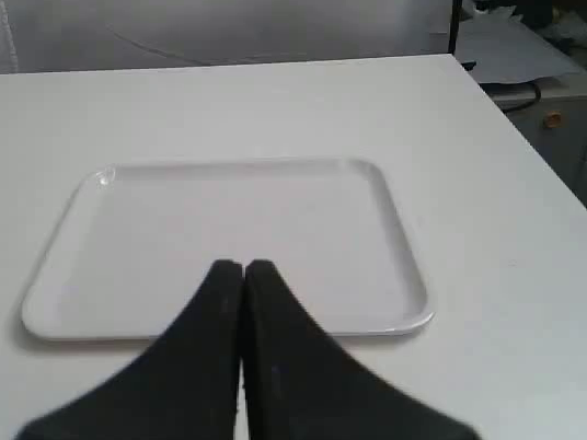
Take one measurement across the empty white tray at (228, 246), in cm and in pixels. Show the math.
Actual size ≈ 26.9 cm
Edge pixels: (44, 253), (410, 246)
Size in pixels = √((410 − 44)² + (253 − 246)²) = 366 px
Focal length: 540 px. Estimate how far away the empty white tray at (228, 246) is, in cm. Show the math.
Depth = focal length × actual size / size in pixels = 540 × 26.9 / 366 = 39.7 cm
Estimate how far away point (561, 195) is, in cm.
43.9
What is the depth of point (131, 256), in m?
0.399
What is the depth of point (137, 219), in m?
0.436
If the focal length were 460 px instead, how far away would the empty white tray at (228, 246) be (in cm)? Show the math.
Depth = focal length × actual size / size in pixels = 460 × 26.9 / 366 = 33.8 cm
